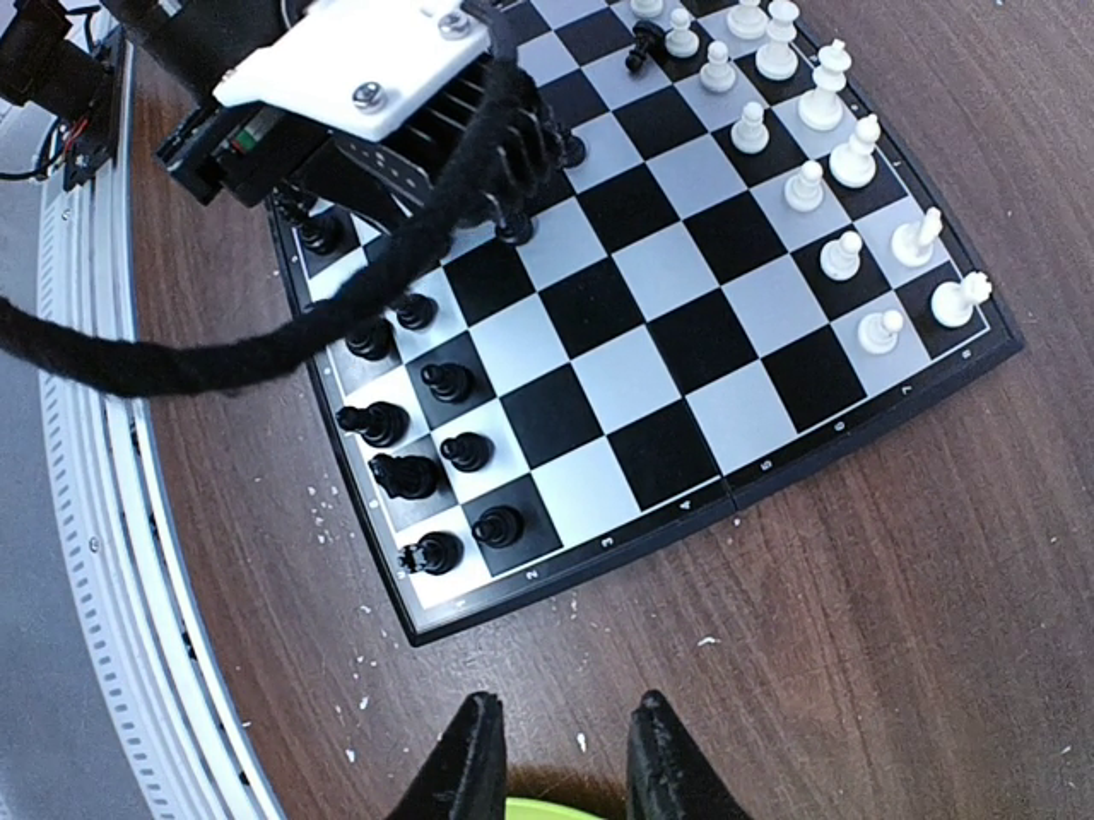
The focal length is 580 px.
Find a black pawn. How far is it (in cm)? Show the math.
Location: (499, 528)
Opposite edges: (483, 543), (515, 511)
Apparent span = sqrt((515 - 483)^2 + (543 - 511)^2) = 45 px
True span ≈ 1.7 cm
Depth = focal length * true span / apparent span = 580 * 1.7 / 45 = 21.9 cm
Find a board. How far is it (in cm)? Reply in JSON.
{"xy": [667, 359], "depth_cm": 21.4}
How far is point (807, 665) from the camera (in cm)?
20.2
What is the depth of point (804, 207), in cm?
20.6
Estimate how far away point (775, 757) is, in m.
0.199
